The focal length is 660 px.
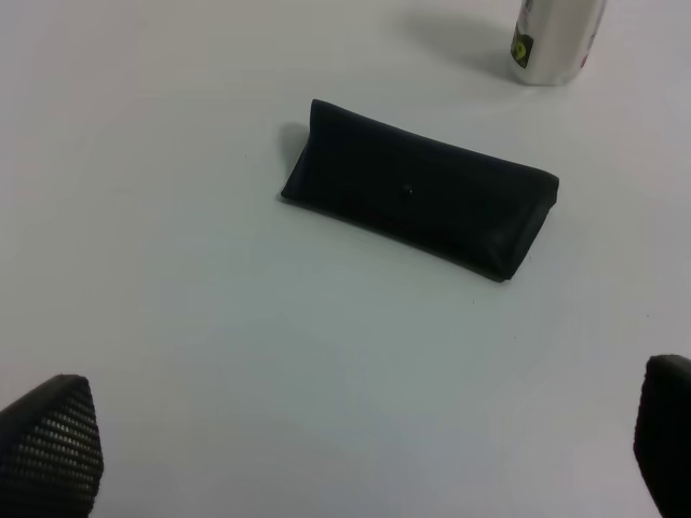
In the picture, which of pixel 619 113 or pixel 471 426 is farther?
pixel 619 113

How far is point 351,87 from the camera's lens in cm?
47.0

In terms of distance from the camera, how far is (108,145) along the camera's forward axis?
43.8cm

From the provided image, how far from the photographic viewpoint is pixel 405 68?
481mm

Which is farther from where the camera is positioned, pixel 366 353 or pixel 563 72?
pixel 563 72

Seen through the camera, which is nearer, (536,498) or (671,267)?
(536,498)

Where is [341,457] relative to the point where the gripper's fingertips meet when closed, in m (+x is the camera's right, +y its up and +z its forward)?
(-0.007, -0.069, 0.205)

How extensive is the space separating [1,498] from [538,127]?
0.418 meters

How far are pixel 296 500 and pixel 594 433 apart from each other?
15.1 cm

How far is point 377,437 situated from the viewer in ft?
1.084

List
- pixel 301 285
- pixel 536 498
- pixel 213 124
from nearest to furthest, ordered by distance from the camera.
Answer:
1. pixel 536 498
2. pixel 301 285
3. pixel 213 124

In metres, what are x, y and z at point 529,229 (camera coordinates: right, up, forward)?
(0.104, 0.018, 0.380)

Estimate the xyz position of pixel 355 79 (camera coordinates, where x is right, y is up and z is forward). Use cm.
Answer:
(0.5, 13.0, 47.5)

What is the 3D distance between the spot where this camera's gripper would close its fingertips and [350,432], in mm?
220

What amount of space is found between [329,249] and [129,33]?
24.9 cm

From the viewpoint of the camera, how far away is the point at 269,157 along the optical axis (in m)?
0.434

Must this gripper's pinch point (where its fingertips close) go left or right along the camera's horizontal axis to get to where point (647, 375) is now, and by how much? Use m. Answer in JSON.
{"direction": "right", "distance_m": 0.049}

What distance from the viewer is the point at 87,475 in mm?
116

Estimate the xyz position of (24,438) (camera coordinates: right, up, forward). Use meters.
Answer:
(-0.047, -0.026, 0.096)

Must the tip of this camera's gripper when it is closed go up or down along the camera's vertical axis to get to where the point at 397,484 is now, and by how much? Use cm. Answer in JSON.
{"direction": "down", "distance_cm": 8.0}

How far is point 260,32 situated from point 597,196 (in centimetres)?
27.3

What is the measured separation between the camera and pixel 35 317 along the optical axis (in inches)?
14.42

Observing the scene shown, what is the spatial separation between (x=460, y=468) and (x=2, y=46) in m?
0.438

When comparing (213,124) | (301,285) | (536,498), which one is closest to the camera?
(536,498)

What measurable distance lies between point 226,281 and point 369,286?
0.273ft

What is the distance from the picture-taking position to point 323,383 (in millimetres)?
346

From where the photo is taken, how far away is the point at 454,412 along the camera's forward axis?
0.338 meters
